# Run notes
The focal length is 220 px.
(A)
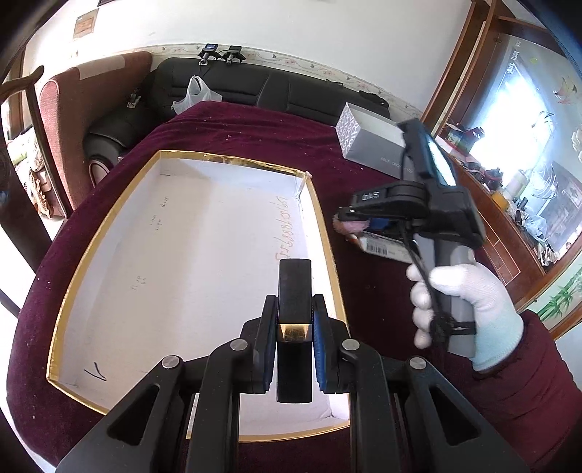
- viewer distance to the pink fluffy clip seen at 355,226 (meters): 0.279
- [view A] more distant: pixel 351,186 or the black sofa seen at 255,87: black sofa seen at 255,87
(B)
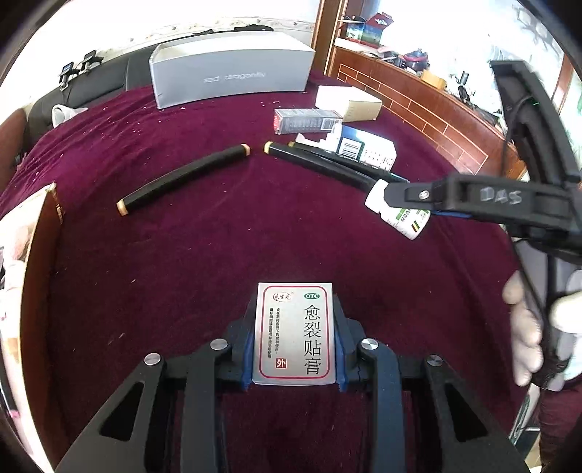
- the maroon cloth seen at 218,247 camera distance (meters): 0.158
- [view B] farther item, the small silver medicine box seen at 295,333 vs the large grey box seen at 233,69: large grey box
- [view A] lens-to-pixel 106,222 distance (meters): 0.159
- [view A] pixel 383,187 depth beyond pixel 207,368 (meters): 0.117
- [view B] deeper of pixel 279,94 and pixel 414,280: pixel 279,94
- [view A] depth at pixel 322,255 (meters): 0.228
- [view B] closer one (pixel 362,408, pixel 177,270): pixel 362,408
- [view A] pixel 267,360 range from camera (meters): 0.075
